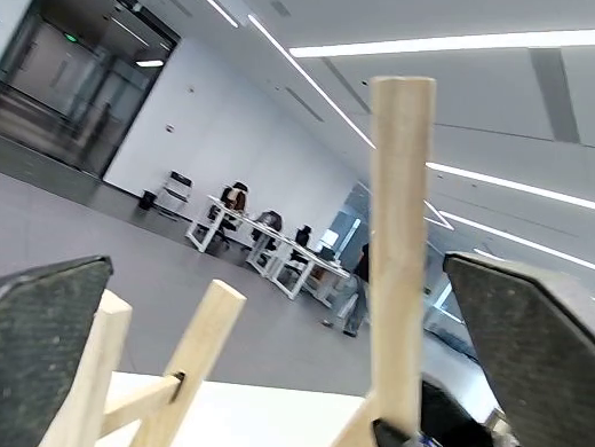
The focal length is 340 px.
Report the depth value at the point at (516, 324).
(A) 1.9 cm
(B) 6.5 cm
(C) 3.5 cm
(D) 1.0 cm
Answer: (B)
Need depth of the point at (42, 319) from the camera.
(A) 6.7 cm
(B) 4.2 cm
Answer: (A)
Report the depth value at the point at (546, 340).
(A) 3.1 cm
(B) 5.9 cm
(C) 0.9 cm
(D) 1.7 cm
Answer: (B)
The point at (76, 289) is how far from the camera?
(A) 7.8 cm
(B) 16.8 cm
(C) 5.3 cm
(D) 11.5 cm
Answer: (A)
